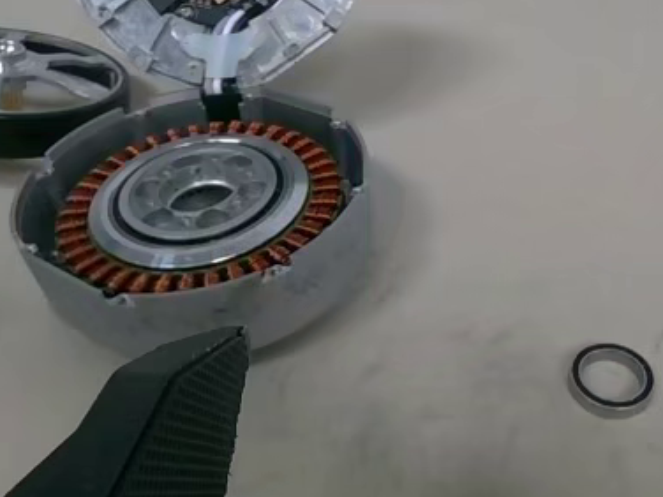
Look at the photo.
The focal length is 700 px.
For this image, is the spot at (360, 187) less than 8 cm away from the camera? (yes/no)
no
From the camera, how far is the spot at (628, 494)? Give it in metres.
0.140 m
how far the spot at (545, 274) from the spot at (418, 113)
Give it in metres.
0.093 m
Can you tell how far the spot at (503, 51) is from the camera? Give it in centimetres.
28.1 cm
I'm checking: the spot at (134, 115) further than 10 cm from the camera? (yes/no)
yes
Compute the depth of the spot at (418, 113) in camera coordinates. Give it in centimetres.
25.9 cm
